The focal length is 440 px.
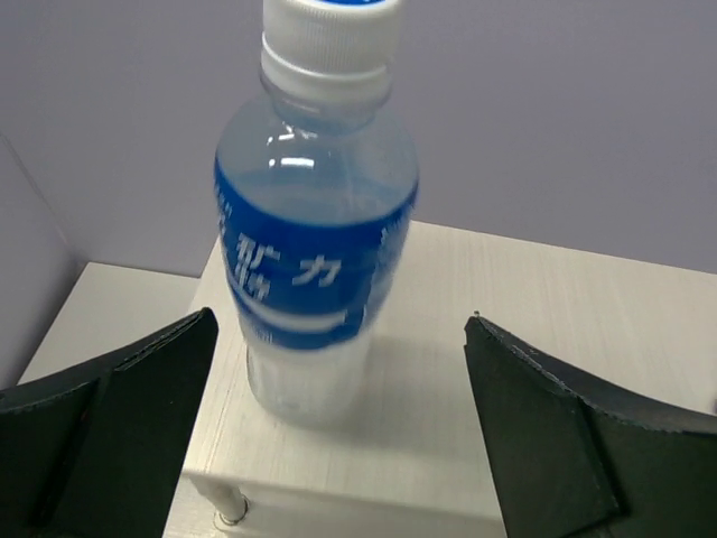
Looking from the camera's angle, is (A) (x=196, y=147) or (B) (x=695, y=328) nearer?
(B) (x=695, y=328)

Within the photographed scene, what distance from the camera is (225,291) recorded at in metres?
0.28

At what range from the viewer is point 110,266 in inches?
26.73

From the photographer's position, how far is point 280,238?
0.369ft

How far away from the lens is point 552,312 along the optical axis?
305 mm

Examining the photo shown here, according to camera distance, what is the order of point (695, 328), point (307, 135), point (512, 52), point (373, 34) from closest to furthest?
point (373, 34) < point (307, 135) < point (695, 328) < point (512, 52)

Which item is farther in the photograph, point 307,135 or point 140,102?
point 140,102

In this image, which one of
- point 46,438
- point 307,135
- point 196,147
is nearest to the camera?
point 46,438

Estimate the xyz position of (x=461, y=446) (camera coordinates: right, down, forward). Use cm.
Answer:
(5.8, 9.7, 24.3)

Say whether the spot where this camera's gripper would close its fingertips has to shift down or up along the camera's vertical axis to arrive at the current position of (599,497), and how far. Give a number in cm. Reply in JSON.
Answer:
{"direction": "down", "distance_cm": 1.7}

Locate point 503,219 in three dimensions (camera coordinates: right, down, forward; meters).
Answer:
(0.175, -0.063, 0.523)

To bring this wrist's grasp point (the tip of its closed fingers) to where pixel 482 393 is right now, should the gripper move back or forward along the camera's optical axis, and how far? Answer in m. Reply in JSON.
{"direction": "back", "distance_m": 0.018}

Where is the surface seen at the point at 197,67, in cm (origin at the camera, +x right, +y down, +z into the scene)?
(-14.9, -19.2, 40.8)

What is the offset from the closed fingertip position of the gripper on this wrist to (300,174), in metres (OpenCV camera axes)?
(-0.008, -0.043, -0.037)

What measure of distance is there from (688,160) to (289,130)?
18.93 inches

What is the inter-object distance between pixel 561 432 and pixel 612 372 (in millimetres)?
242

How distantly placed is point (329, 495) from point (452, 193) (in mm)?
365

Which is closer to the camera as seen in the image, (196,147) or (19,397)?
(19,397)

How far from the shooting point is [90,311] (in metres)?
0.63

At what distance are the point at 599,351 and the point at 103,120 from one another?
518mm

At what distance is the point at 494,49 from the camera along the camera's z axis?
14.49 inches

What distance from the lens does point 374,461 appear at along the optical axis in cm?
23.3

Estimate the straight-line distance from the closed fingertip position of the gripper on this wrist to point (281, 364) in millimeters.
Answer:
38

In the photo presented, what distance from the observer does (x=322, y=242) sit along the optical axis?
114mm

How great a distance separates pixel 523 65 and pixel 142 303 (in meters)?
0.58

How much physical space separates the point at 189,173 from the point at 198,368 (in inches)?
17.06

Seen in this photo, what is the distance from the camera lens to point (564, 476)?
0.08 metres
